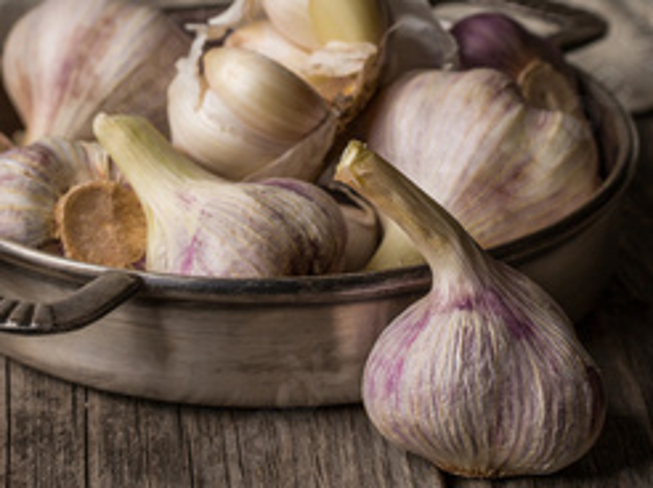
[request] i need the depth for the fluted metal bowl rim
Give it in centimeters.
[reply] 54.2 cm
